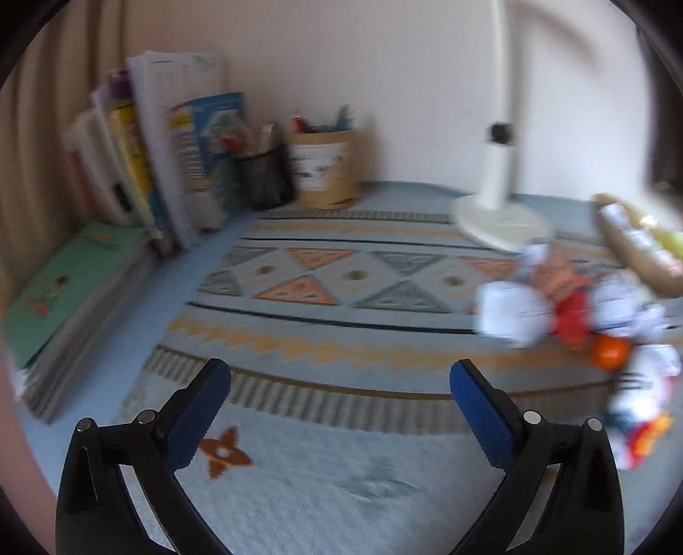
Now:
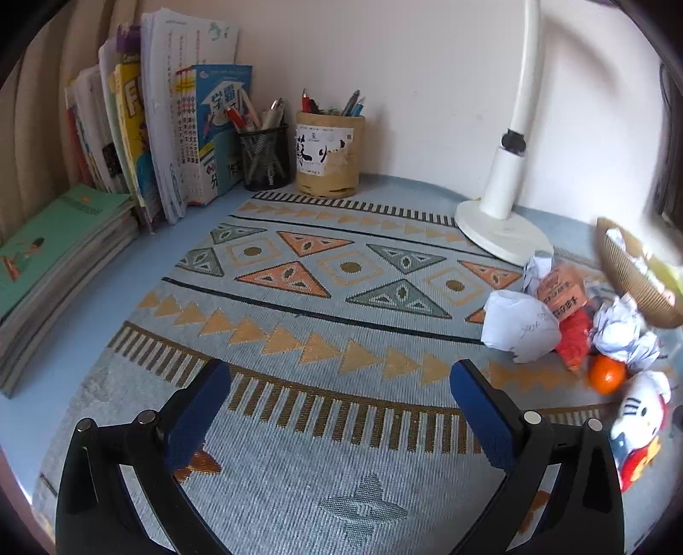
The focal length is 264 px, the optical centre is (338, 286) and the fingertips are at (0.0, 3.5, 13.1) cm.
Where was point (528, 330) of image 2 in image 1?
[525, 316]
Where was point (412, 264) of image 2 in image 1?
[413, 265]
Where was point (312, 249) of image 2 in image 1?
[320, 262]
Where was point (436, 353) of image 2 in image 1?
[439, 346]
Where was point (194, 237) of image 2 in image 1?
[211, 261]
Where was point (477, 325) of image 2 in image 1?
[478, 316]
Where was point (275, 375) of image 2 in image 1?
[295, 377]
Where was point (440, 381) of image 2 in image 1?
[443, 371]
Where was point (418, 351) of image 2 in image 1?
[422, 346]
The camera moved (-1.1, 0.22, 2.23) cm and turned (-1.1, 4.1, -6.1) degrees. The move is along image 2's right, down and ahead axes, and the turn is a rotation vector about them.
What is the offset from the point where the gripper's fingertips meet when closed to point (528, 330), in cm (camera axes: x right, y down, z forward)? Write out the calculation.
Match in image 1: (525, 316)
Lens distortion: too large to triangulate
Estimated depth: about 14.4 cm
Right of the camera: about 13.0 cm
Down from the camera: about 3.0 cm
From the fingertips = (right, down, depth) - fingertips = (13.0, 3.0, 14.4) - (0.0, 3.5, 13.1) = (13.0, -0.5, 1.3) cm
Is that point where the fingertips would close? no
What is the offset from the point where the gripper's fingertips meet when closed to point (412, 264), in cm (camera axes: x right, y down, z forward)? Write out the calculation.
Match in image 1: (413, 265)
Lens distortion: small
Without the rotation = (413, 265) rotated by (1.1, -4.1, 6.1) degrees = (395, 267)
Shift in x = 395 - 412 = -17 px
Pixels from centre = 395 - 338 = 57 px
Depth = (focal length * move right - pixels from centre * move ahead) / shift = (264 * (-1.1) - 57 * 2.23) / (-17) = (-290.4 - 127.11) / (-17) = -417.51 / (-17) = 24.6 cm
Right of the camera = (x - centre x) * depth / focal length = (412 - 338) * 24.6 / 264 = 6.9 cm
Down from the camera = (y - centre y) * depth / focal length = (264 - 286) * 24.6 / 264 = -2.1 cm
From the fingertips = (right, down, depth) - fingertips = (6.9, -2.1, 24.6) - (0.0, 3.5, 13.1) = (6.9, -5.6, 11.5) cm
Is that point where the fingertips would close? no
